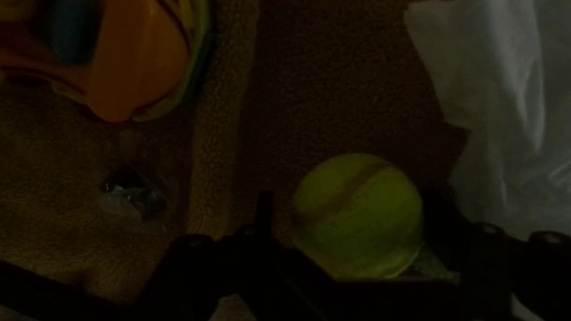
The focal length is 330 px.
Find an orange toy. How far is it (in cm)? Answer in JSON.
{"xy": [138, 58], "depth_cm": 11.5}
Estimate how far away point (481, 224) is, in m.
0.124
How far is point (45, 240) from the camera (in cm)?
21.5
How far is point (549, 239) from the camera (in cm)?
11.1
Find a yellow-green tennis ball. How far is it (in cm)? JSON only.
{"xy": [357, 214], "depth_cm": 13.2}
